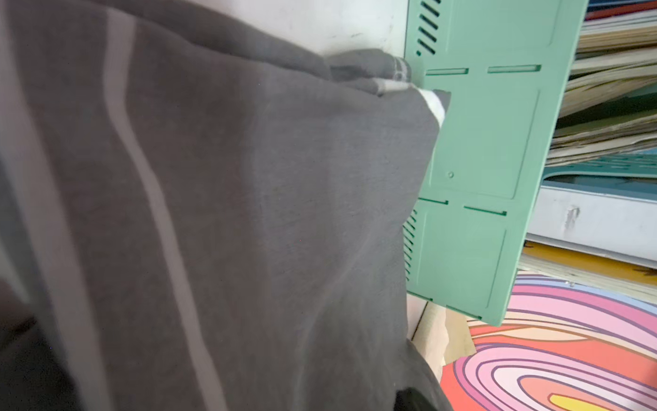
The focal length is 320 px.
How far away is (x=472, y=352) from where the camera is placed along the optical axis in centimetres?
56.2

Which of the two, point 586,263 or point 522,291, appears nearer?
point 586,263

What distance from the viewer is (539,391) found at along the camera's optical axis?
0.53m

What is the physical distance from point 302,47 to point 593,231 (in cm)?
26.5

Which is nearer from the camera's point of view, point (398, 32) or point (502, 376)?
point (398, 32)

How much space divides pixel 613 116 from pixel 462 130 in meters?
0.10

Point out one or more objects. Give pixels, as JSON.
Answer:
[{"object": "pillowcase", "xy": [224, 243]}]

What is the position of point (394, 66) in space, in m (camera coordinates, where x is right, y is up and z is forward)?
(0.035, 0.073, 0.191)

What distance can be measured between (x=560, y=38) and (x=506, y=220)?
9.7 centimetres

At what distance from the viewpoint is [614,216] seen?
260 mm

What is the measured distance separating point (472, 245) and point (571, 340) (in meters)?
0.38

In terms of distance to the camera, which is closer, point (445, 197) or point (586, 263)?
point (445, 197)

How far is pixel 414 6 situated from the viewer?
0.21 meters

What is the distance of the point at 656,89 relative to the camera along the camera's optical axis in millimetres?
223

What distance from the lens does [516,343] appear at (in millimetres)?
525

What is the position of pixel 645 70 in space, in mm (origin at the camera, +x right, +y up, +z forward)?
(185, 74, 220)

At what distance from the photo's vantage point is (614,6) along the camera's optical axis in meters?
0.22

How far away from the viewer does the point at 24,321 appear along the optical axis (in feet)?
0.22
